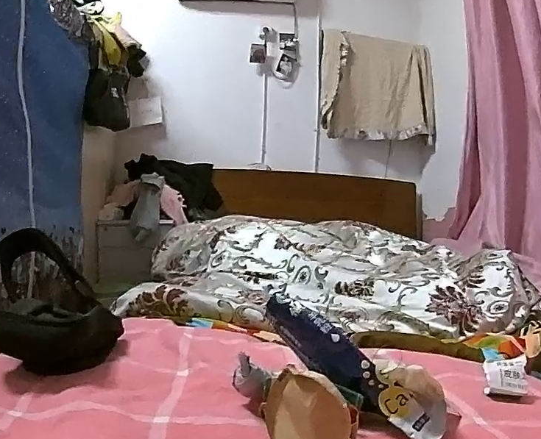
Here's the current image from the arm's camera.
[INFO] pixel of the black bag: (57,326)
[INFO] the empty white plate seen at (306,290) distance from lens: not in view
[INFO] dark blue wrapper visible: yes
